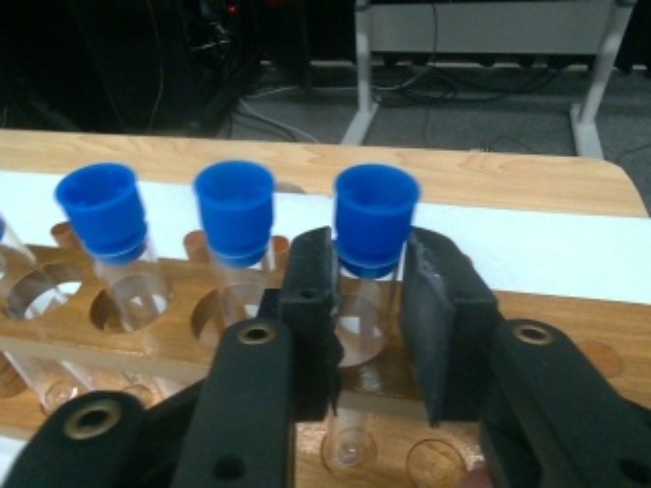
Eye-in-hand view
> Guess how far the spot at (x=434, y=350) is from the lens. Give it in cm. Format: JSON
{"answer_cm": 7.7}
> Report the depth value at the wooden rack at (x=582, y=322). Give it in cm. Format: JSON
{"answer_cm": 10.7}
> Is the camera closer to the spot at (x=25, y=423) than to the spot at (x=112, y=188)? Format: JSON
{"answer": false}
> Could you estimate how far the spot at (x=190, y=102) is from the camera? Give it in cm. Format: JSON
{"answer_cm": 155.5}
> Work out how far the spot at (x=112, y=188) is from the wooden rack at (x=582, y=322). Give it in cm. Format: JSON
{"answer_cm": 11.4}
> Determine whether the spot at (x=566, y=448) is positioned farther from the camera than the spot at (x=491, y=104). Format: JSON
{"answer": false}
